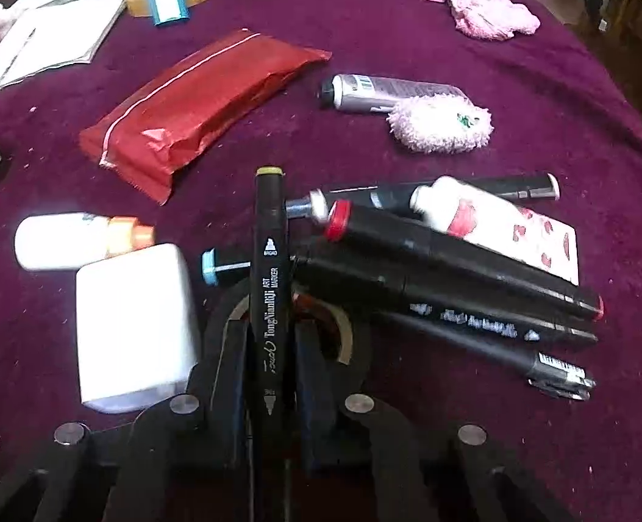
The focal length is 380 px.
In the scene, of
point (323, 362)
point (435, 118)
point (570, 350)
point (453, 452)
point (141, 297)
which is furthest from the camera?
point (435, 118)

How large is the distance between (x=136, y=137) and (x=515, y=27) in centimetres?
37.9

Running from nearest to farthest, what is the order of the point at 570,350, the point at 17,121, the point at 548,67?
the point at 570,350, the point at 17,121, the point at 548,67

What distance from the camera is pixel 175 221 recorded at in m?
0.175

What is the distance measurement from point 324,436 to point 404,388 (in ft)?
0.237

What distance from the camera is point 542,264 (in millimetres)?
156

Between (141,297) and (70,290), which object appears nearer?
(141,297)

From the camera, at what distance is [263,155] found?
0.658 ft

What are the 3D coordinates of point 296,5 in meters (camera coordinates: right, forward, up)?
(-0.016, 0.321, 0.262)

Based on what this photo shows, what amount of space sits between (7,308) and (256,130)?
0.176 meters

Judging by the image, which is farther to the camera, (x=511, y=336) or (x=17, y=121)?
(x=17, y=121)

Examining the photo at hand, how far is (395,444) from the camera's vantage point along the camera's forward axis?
0.229 ft

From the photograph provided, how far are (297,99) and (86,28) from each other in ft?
0.913

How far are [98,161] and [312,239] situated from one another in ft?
0.501

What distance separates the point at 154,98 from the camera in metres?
0.190

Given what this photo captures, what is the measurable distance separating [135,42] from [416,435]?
0.376 m

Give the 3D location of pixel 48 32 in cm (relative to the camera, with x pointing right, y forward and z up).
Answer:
(-31.0, 28.9, 26.9)

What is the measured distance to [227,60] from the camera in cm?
21.5

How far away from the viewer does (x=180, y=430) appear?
7.0cm

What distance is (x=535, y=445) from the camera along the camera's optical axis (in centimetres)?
12.5

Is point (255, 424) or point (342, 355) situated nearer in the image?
point (255, 424)

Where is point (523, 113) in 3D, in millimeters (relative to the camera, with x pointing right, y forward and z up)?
(157, 237, 106)

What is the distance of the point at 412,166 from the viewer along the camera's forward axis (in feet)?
0.658
